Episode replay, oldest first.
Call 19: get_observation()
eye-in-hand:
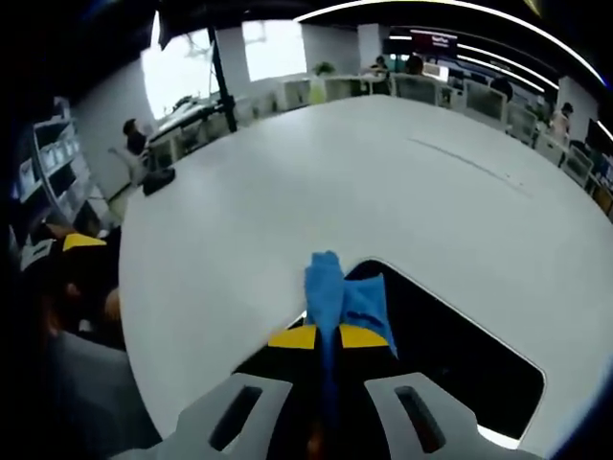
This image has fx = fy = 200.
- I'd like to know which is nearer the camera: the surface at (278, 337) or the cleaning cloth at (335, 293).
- The surface at (278, 337)
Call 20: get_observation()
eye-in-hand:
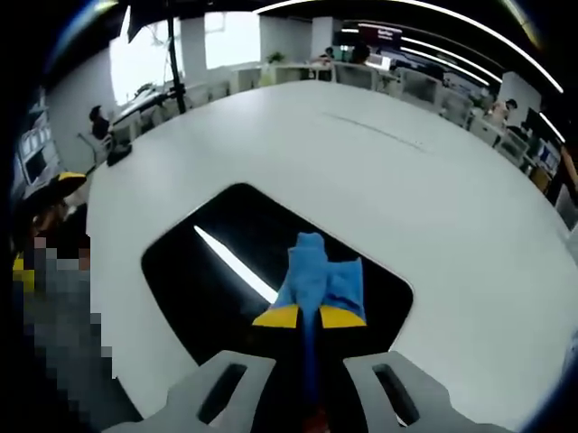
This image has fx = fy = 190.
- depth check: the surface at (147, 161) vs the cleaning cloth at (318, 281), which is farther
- The surface at (147, 161)
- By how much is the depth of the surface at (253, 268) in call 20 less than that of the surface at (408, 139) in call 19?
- 8.6 in
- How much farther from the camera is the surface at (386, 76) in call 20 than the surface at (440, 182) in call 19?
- 65.2 in
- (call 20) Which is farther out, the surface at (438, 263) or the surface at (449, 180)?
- The surface at (449, 180)
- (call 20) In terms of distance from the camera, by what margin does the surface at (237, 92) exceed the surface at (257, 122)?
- 126.9 in
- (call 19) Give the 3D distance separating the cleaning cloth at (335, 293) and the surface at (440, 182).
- 9.6 in
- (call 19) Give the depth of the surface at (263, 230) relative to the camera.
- 8.5 in
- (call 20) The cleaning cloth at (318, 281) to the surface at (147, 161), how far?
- 16.5 in
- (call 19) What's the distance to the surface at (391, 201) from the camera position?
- 9.0 in
